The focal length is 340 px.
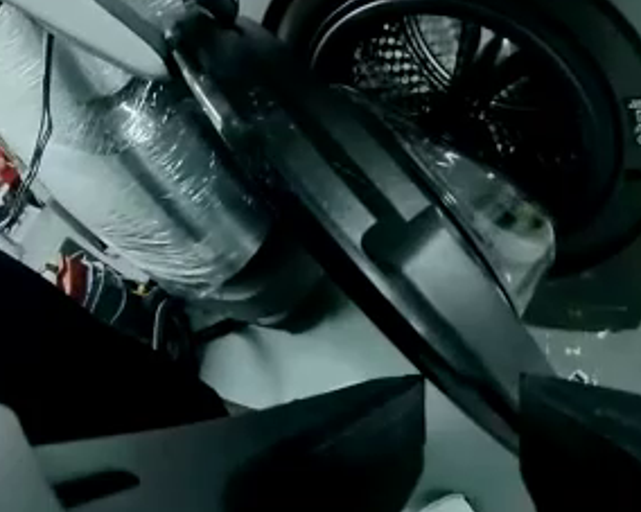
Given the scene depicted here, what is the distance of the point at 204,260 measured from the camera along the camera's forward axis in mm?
773

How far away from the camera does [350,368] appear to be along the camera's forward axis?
2.721 feet

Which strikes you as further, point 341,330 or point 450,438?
point 341,330

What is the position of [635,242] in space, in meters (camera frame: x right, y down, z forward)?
(0.354, -0.006, 0.278)

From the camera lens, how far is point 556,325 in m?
0.55

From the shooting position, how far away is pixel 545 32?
177 mm

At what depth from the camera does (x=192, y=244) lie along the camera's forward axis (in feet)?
2.46

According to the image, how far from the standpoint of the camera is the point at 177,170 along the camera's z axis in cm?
70.2

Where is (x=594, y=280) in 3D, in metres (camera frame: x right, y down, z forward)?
(0.383, 0.048, 0.381)

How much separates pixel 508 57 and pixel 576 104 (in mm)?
76

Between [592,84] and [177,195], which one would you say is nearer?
[592,84]

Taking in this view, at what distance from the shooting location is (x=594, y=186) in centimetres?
26.1

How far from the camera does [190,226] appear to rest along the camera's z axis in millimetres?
734

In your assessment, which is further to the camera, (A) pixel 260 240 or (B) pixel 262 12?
(A) pixel 260 240

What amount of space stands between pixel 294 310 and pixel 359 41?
2.303ft

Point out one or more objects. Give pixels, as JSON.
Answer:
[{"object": "drum", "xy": [463, 82]}]

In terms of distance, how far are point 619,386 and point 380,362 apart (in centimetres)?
52.1

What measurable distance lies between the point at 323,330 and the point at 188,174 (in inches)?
18.99
